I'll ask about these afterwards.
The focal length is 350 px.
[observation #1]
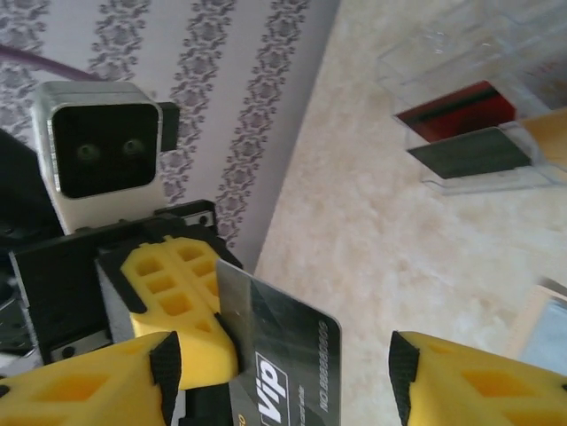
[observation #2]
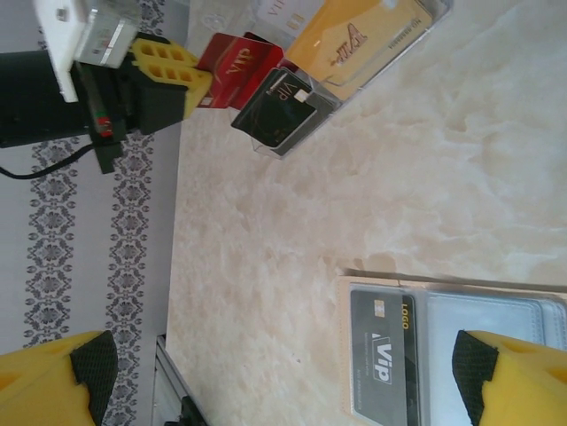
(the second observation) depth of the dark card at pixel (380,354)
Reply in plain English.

Estimated at 232 millimeters.

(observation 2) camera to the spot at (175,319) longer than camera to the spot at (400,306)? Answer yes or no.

yes

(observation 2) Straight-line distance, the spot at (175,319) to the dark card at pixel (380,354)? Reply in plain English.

~504 millimeters

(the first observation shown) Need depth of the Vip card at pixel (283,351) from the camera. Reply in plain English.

The Vip card at pixel (283,351) sits about 100 millimeters away.

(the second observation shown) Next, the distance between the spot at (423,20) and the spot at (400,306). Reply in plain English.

approx 180 millimeters

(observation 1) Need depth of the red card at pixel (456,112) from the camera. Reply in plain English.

I'd estimate 263 millimeters.

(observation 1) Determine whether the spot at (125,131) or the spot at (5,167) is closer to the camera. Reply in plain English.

The spot at (125,131), I think.

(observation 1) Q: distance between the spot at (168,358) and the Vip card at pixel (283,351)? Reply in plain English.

32 millimeters

